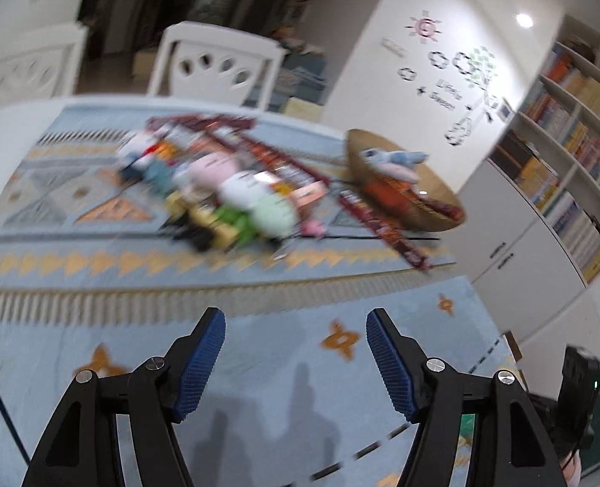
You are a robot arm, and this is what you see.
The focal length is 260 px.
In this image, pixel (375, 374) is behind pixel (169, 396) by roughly 15.3 cm.
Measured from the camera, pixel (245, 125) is 35.8 cm away.
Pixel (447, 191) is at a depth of 48.9 cm.
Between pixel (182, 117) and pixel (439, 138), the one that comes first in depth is pixel (182, 117).
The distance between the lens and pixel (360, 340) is 23.5 cm.
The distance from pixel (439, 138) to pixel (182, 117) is 307.0 cm.
